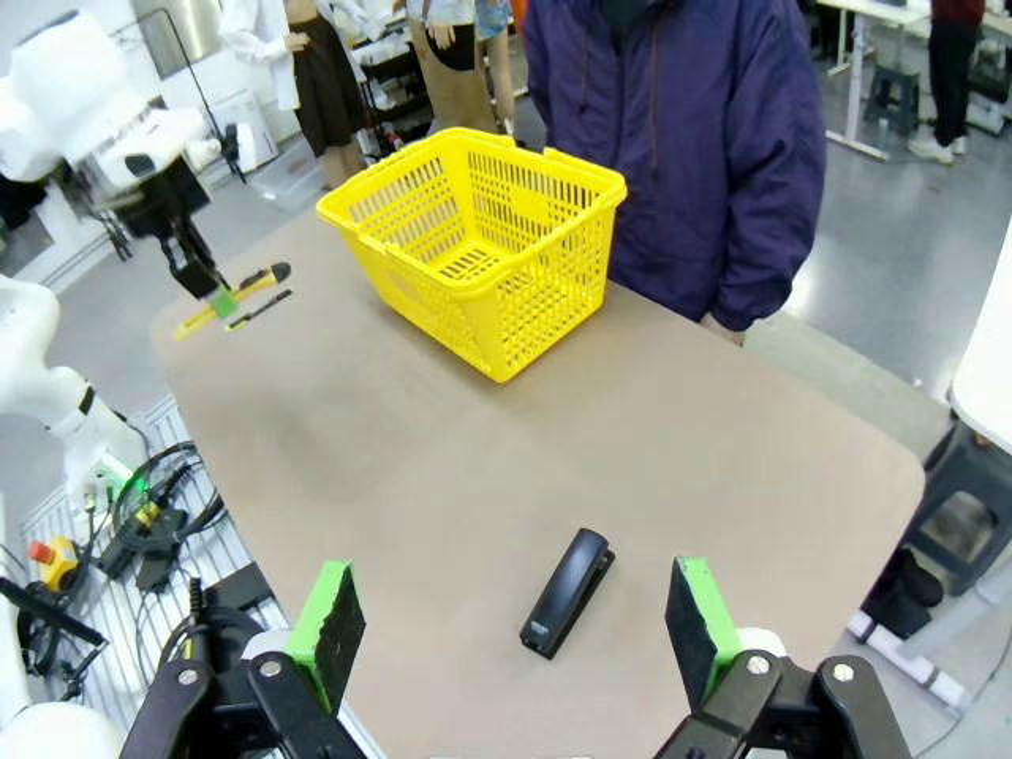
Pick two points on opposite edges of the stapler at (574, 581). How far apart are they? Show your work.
Actual size ≈ 11.7 cm
Edge pixels: (532, 651), (601, 537)
Size in pixels = √((601 - 532)² + (651 - 537)²) = 133 px
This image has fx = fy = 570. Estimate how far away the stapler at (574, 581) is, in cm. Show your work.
Distance = focal length × actual size / size in pixels = 570 × 11.7 / 133 = 50.1 cm
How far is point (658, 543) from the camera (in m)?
0.53
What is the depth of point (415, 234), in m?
0.84
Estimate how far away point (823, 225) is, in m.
2.22
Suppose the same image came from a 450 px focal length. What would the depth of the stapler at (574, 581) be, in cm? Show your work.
Distance = focal length × actual size / size in pixels = 450 × 11.7 / 133 = 39.6 cm
